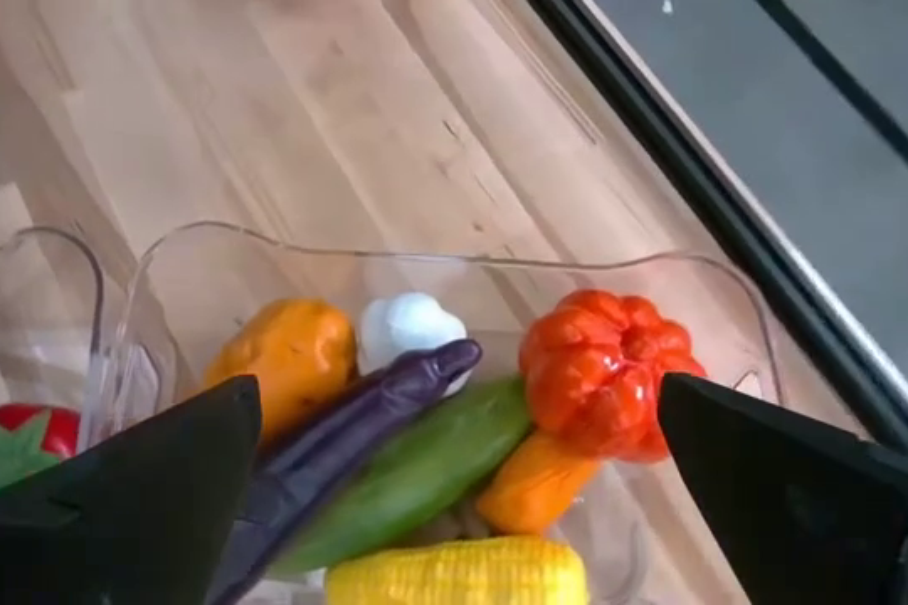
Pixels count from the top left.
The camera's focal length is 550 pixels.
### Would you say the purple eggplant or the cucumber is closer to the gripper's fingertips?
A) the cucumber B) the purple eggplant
B)

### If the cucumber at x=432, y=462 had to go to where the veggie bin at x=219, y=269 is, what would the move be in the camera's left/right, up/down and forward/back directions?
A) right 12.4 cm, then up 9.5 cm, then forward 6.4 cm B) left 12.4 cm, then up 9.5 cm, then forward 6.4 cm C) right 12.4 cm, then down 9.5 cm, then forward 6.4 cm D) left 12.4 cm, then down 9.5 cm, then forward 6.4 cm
B)

